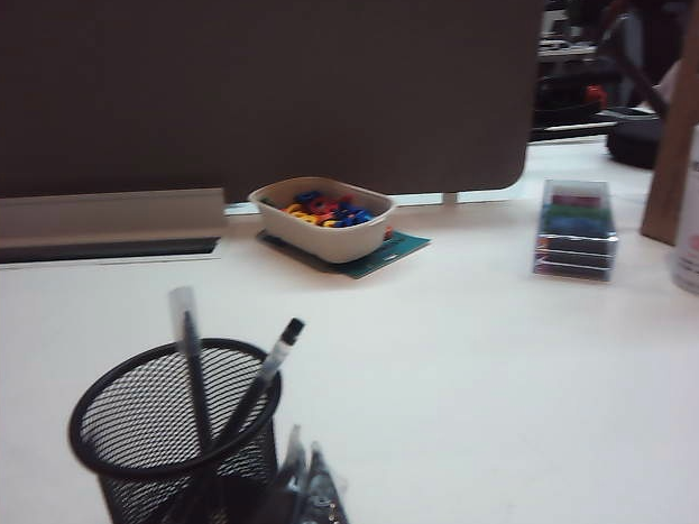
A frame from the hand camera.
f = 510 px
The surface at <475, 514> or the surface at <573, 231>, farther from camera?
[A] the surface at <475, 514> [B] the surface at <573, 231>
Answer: B
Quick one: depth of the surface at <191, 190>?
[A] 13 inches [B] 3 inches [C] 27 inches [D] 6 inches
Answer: C
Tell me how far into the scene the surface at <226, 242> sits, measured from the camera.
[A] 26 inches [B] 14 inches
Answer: A
